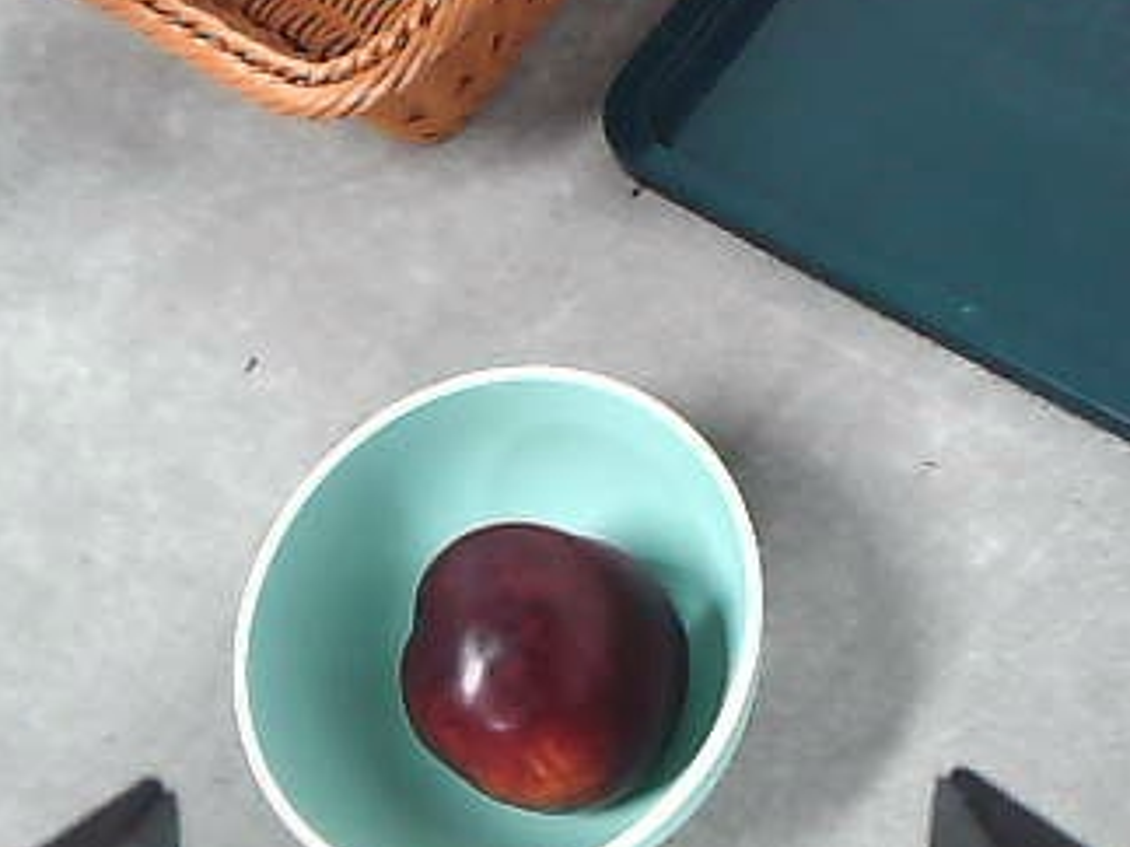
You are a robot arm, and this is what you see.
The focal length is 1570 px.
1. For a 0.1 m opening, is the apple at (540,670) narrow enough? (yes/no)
yes
